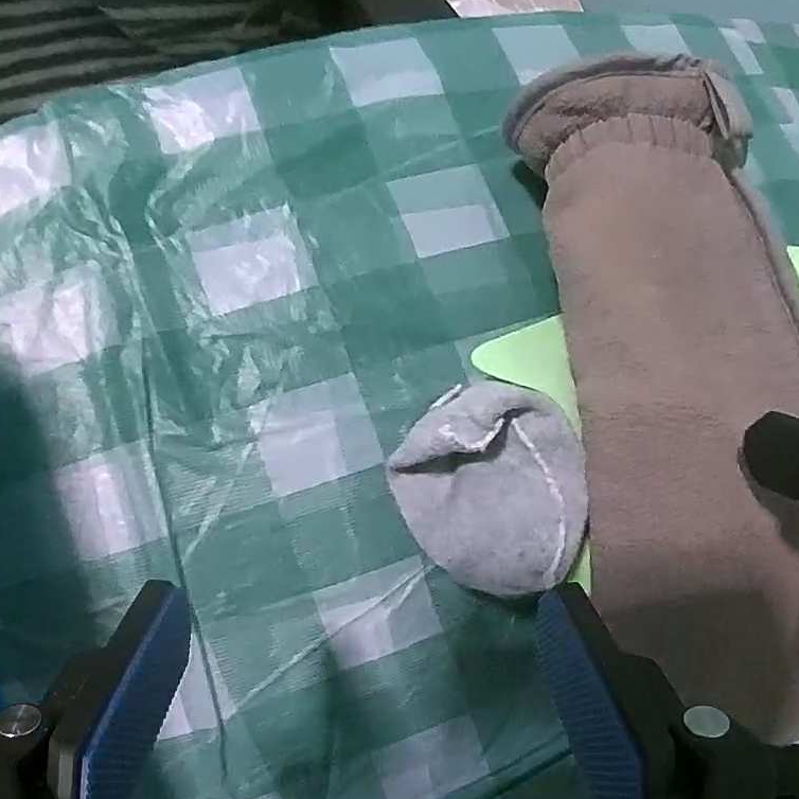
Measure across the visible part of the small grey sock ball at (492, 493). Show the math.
Physical size ≈ 5.1 cm
Opposite edges: (410, 534), (582, 449)
Size in the image = √((582 − 410)² + (534 − 449)²) = 192 px
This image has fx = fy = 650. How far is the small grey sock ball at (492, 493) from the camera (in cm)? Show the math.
Distance from the camera = focal length × physical size / size in the image = 650 × 5.1 / 192 = 17.3 cm
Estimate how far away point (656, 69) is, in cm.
16.8
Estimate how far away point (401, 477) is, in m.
0.18
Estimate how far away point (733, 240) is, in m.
0.16
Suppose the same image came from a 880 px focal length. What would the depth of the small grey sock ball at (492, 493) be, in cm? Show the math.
Distance from the camera = focal length × physical size / size in the image = 880 × 5.1 / 192 = 23.4 cm
